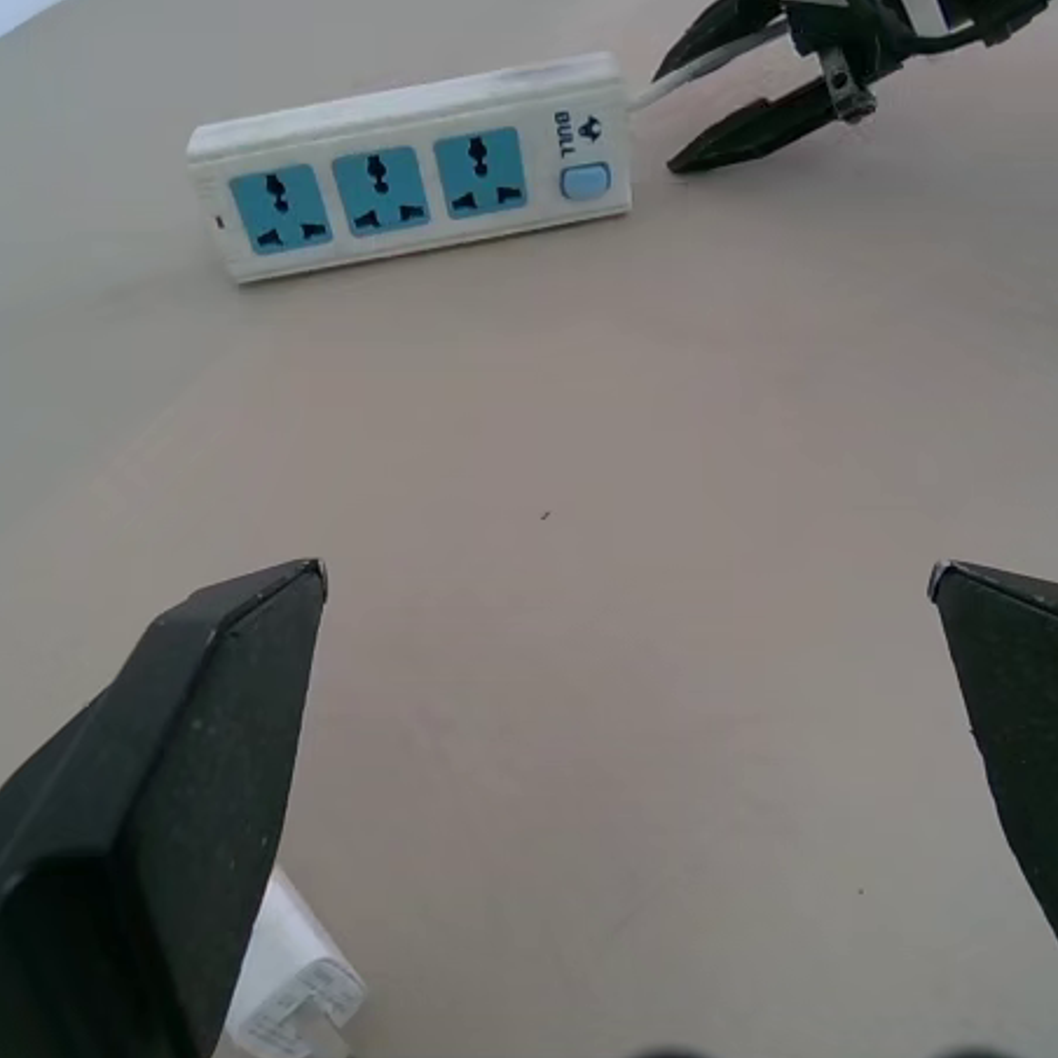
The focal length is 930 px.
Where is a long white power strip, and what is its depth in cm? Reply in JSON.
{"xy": [495, 155], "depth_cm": 35.9}
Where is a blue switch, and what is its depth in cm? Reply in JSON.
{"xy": [581, 181], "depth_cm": 37.0}
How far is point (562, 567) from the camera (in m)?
0.276
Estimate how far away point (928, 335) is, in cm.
32.0
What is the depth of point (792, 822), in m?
0.222
